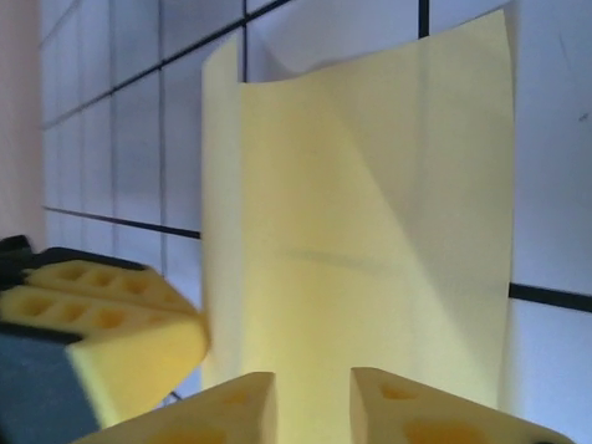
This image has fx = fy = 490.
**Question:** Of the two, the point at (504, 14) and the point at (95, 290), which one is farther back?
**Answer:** point at (95, 290)

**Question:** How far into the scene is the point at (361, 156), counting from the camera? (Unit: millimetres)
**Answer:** 162

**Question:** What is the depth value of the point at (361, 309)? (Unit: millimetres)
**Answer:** 165

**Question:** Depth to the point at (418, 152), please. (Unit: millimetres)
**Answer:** 142

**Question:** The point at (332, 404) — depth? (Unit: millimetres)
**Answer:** 179

